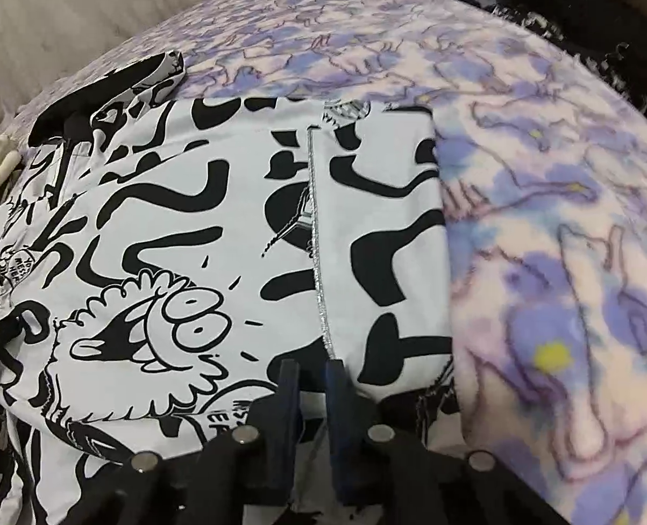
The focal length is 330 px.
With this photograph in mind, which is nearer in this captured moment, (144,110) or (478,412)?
(478,412)

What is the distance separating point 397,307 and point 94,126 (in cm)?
38.3

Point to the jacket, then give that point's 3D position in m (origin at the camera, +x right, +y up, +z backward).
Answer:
[204, 236], at (-0.068, 0.016, -0.181)

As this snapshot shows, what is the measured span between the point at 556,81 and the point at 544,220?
8.24 inches

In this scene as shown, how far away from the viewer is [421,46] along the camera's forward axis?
0.297 metres

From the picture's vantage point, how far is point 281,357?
0.436 ft

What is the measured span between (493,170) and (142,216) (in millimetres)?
231

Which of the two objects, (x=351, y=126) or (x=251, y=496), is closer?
(x=251, y=496)

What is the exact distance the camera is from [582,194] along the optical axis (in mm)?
156

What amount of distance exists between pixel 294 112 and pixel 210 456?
23.8cm

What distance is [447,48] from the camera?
285 mm

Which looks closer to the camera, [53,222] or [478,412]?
[478,412]

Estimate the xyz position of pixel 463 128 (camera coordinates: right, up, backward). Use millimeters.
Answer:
(101, 98, -209)

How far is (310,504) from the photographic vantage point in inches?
3.35

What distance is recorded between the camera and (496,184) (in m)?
0.172

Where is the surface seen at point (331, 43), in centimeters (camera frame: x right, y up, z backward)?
(1.1, 26.8, -33.7)

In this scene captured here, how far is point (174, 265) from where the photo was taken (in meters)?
0.172

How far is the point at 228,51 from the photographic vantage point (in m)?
0.386
